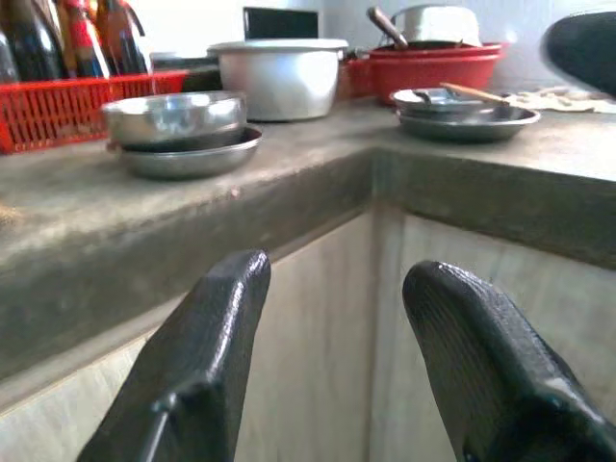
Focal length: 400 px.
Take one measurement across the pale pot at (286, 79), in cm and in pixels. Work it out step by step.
Real size ≈ 20.1 cm
Edges: (220, 78), (337, 80)
Size in pixels = √((337 − 220)² + (80 − 78)²) = 117 px
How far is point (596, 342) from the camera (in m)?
0.440
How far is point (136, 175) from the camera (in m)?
0.404
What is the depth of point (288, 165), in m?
0.419
